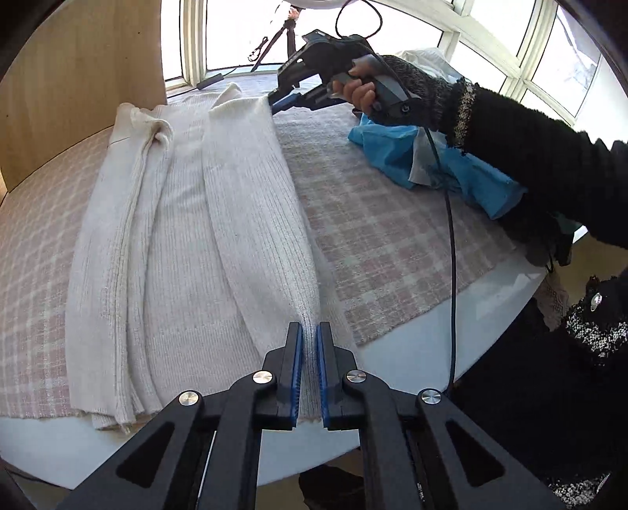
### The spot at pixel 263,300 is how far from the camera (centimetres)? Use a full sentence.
The spot at pixel 263,300 has a depth from the camera of 16.2 cm.

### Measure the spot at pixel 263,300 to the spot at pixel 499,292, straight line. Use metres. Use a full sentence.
The 3D distance between the spot at pixel 263,300 and the spot at pixel 499,292 comes to 0.289 m.

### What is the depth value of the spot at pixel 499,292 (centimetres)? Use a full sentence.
The camera is separated from the spot at pixel 499,292 by 24.2 cm.

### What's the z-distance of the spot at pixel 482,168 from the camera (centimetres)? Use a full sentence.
The camera is separated from the spot at pixel 482,168 by 24.6 cm.

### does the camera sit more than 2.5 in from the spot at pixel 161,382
Yes.

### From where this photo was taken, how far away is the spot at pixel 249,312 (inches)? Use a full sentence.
The depth of the spot at pixel 249,312 is 6.6 in.

